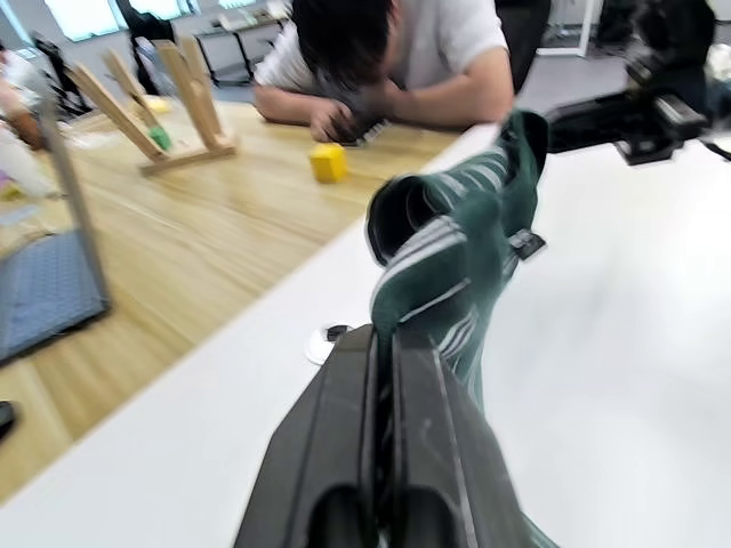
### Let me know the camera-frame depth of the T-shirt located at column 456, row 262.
Approximately 9.8 centimetres.

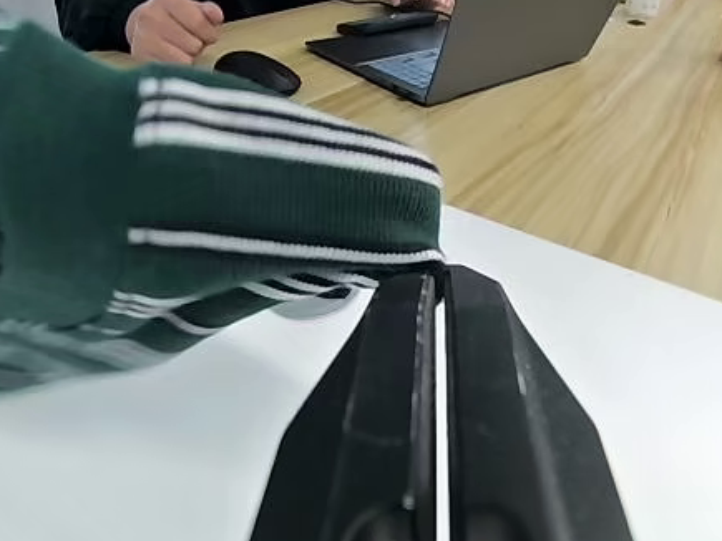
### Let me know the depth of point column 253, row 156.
Approximately 9.0 centimetres.

